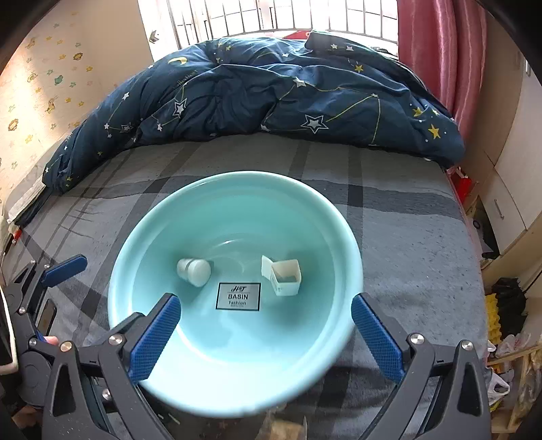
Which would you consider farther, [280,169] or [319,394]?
[280,169]

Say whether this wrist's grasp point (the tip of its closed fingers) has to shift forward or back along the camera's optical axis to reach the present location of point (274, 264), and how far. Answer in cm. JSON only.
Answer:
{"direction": "forward", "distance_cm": 11.0}

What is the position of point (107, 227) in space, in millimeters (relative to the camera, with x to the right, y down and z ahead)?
(-375, -17, 384)

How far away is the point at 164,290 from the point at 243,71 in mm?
472

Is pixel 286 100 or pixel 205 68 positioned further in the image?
pixel 205 68

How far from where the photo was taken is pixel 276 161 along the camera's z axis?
413 millimetres

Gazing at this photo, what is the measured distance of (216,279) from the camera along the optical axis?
0.281 metres

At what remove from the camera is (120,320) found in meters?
0.167

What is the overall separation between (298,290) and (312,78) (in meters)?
0.427

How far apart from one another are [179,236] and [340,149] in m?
0.374

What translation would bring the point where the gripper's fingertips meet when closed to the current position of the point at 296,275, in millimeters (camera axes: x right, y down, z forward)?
(32, 9, 101)

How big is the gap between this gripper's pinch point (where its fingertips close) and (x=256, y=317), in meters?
0.132

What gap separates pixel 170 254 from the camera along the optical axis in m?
0.270

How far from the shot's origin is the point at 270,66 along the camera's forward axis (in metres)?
0.358

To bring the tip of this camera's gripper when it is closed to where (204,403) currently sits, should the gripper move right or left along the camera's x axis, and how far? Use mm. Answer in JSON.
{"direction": "left", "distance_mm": 49}

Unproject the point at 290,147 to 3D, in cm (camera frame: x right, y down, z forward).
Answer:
(5.2, -19.7, 43.8)

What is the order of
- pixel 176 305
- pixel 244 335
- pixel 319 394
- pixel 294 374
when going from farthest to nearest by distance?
1. pixel 244 335
2. pixel 319 394
3. pixel 294 374
4. pixel 176 305

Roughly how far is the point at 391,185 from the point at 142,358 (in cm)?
42.0

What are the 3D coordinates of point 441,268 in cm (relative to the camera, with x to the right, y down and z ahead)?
(25.5, 4.9, 22.3)

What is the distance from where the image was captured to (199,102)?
1.347 feet

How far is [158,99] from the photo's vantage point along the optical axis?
46.6 cm

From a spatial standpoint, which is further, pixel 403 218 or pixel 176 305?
pixel 403 218

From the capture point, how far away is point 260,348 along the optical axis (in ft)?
0.706

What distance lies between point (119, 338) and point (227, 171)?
39.4 cm

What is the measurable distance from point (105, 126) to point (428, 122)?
2.969 feet

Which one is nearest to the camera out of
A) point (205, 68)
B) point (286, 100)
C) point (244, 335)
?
point (244, 335)

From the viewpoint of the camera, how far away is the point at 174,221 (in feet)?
0.872
